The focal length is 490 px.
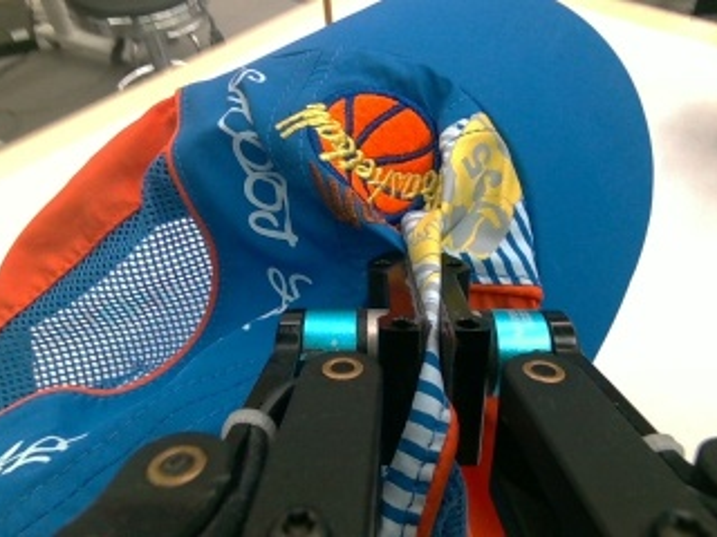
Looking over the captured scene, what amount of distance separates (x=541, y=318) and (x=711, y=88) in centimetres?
47.6

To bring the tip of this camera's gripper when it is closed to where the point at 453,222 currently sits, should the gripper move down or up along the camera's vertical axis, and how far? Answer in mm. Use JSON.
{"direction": "up", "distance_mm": 18}

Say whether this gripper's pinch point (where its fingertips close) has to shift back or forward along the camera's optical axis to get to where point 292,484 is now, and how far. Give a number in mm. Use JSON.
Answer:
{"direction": "back", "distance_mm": 62}

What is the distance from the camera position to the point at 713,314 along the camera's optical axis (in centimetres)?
27.0

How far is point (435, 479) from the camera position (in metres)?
0.075

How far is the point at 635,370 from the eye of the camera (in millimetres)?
249

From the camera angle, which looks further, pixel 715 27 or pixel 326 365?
pixel 715 27

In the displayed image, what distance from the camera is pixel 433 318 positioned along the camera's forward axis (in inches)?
3.45

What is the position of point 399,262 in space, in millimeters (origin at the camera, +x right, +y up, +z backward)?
(9, 1, -107)

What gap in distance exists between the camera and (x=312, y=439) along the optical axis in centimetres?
5.8

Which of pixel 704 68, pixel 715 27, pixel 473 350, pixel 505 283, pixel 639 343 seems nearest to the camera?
pixel 473 350

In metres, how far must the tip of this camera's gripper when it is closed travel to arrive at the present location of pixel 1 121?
1.830

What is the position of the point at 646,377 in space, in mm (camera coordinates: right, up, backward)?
(148, -56, -246)

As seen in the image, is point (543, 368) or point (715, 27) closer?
point (543, 368)

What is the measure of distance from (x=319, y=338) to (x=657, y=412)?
0.728 feet

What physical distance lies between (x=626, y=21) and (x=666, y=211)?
1.131 ft

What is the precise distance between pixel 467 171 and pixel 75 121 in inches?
16.60

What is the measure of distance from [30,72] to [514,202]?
2.074 metres

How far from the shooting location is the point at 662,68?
44.9cm

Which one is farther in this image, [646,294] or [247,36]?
[247,36]

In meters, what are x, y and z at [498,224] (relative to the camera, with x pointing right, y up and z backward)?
(0.034, 0.011, -0.118)

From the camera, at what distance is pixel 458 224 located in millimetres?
117

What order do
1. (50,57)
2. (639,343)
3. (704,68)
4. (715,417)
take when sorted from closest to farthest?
(715,417), (639,343), (704,68), (50,57)

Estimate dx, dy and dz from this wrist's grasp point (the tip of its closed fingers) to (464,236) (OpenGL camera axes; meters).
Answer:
(0.014, 0.015, -0.003)

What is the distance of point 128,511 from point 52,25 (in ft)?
7.198

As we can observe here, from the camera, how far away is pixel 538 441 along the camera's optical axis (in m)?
0.061

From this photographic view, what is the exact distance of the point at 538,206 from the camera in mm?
128
